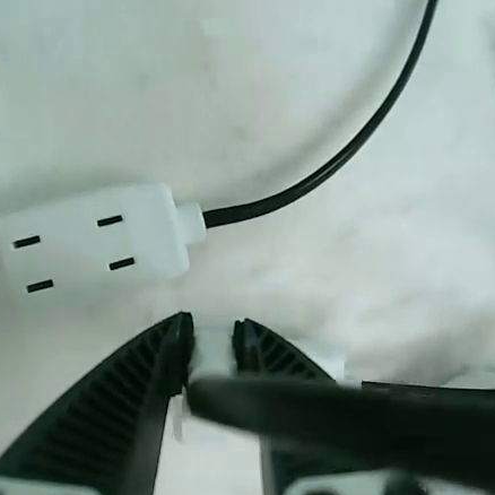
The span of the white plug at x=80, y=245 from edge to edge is 2.5 cm.
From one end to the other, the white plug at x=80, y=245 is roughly 5.3 cm.
